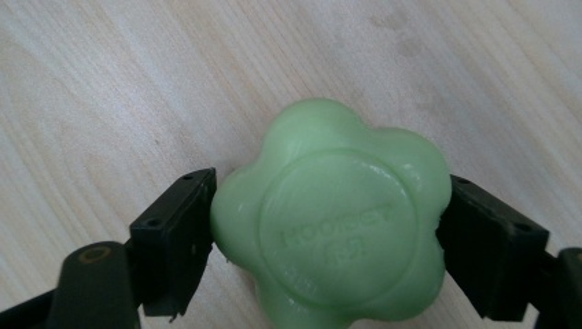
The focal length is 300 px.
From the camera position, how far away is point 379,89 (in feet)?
0.343

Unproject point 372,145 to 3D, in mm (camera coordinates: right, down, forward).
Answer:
(17, -4, 62)

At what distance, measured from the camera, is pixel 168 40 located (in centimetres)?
10.4

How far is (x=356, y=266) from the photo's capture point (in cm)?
6.3

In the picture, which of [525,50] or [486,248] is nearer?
[486,248]

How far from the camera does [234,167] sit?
107 millimetres

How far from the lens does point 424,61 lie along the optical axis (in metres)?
0.104

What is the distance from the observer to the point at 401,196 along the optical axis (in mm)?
61

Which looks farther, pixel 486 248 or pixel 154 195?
pixel 154 195

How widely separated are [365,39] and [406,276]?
78mm

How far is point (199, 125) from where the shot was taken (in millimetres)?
106

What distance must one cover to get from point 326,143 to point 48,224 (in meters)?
0.110

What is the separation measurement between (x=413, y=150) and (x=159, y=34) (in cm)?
9.3

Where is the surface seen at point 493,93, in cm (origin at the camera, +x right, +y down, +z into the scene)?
(7.1, -2.5, 10.4)

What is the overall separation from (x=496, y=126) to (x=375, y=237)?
0.075 meters

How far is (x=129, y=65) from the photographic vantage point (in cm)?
10.5

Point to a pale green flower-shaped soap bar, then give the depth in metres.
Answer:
(330, 220), 0.061 metres
